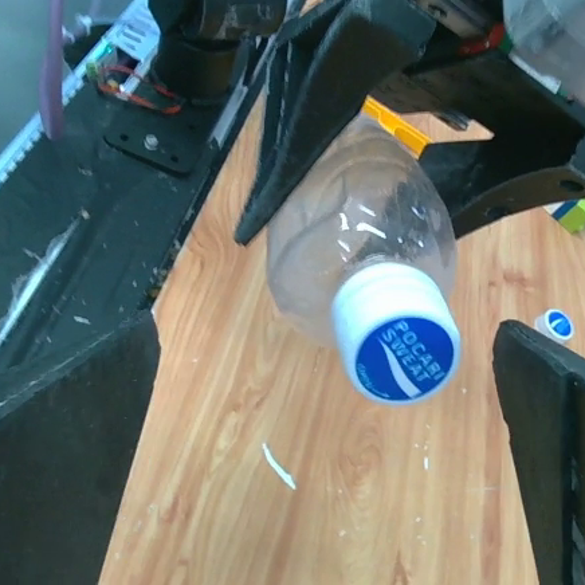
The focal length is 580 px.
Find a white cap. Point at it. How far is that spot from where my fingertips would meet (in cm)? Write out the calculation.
Where the fingertips would meet: pixel (324, 329), depth ≈ 14.9 cm
White cap: pixel (393, 324), depth ≈ 13.5 cm
Ahead = object depth − fingertip depth = 13.5 − 14.9 = -1.4 cm
Right of the fingertips ≈ 1.7 cm
Down from the fingertips ≈ -0.3 cm
Total distance = √(ahead² + right² + down²) = √((-1.4)² + 1.7² + (-0.3)²) = 2.2 cm
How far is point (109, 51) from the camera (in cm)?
49.0
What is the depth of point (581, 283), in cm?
56.8
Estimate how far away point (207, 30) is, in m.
0.398
